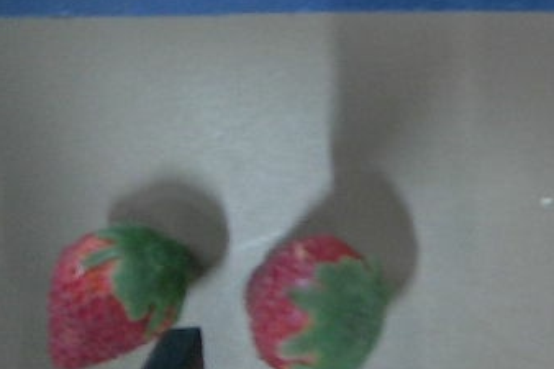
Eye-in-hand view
Q1. How far do the fingertips need to slide left or right to match up with the red strawberry at (315, 297)?
A1. About 2.2 centimetres to the left, I think.

Q2. The red strawberry at (315, 297) — depth?
A2. 16.2 centimetres, roughly.

